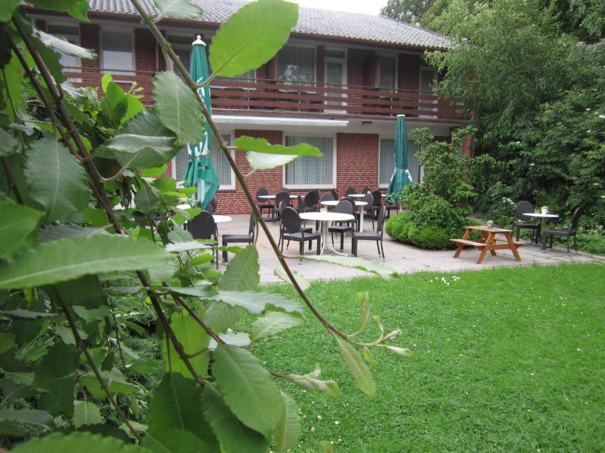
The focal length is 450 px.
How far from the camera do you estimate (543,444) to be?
2857mm

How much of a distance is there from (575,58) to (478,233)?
8089 millimetres

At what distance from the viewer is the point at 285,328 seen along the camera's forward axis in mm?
514

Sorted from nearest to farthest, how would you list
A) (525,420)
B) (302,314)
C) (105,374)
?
(302,314) → (105,374) → (525,420)

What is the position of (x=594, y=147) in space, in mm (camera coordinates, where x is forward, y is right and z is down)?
(12609, 8120, -2213)

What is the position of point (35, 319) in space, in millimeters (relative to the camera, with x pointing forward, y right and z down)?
(591, -348, 121)

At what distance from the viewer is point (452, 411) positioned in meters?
3.23

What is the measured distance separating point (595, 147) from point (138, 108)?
1442 centimetres

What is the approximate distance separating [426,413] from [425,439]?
33cm

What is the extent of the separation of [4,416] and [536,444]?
3.16 meters

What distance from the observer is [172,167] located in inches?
586

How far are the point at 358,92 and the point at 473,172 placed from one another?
19.2 ft

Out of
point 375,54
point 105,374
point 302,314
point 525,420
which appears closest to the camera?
point 302,314

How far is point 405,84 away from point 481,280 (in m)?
12.9

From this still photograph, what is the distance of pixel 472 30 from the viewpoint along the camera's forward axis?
15.3 m

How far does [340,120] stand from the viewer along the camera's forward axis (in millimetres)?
15727

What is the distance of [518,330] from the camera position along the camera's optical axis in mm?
4840

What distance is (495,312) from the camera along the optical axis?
539 cm

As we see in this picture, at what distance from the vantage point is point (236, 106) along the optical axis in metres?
15.1

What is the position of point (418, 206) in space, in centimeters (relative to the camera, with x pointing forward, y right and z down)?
(1010, 258, -44)

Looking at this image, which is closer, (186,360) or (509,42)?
(186,360)

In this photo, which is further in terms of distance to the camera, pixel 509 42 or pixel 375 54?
pixel 375 54

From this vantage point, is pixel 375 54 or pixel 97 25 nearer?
pixel 97 25
